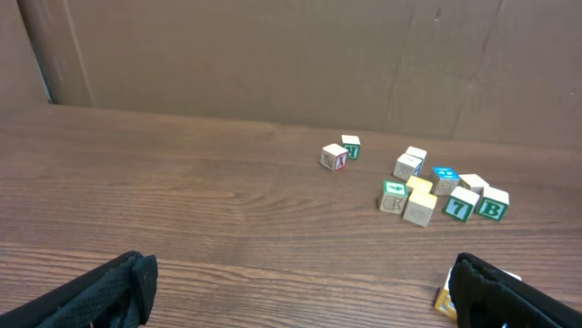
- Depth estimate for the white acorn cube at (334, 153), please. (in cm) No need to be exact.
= 46
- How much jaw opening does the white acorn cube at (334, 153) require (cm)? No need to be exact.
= 4
